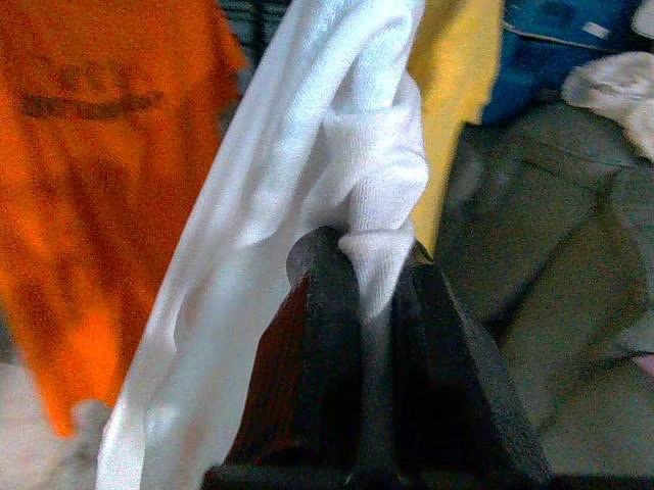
how much deeper in the frame is the point at (584, 93) than the point at (124, 124)
[A] 21 cm
[B] 41 cm
Answer:
A
Which is further off, the point at (76, 125) or the point at (391, 275)?
[A] the point at (391, 275)
[B] the point at (76, 125)
Answer:
B
Which of the point at (62, 139) and the point at (311, 247) is at the front, depth-wise?
[A] the point at (311, 247)
[B] the point at (62, 139)
Answer:
A
I want to know how far the point at (317, 241) is from the camera.
[A] 8 cm
[B] 12 cm
Answer:
A
I'm wondering how far the point at (124, 124) is from the point at (62, 139).
[A] 2 cm
[B] 6 cm
[C] 3 cm
Answer:
B
Measure how far the point at (584, 93) and the point at (391, 275) are from each other.
[A] 114 cm
[B] 46 cm
[C] 72 cm
[D] 29 cm
Answer:
C
